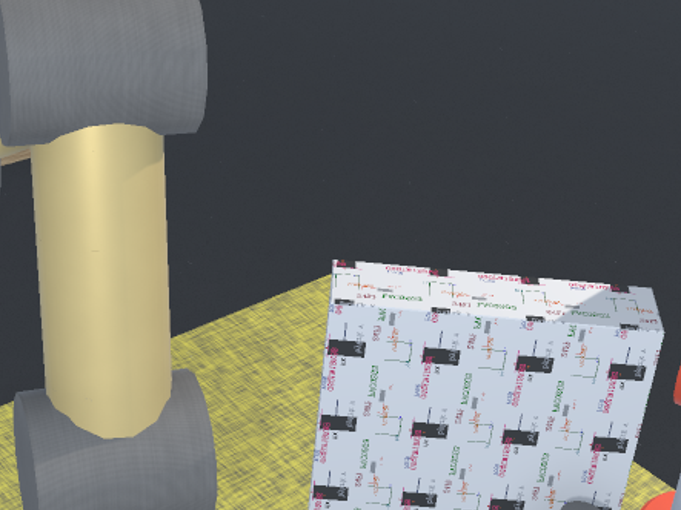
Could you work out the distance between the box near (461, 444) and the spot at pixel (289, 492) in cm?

about 27.2 cm

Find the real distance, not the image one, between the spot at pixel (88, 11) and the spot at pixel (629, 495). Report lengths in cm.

about 63.4 cm

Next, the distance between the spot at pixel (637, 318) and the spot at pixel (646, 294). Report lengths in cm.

about 3.2 cm

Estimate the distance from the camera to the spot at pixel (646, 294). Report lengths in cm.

about 90.8 cm

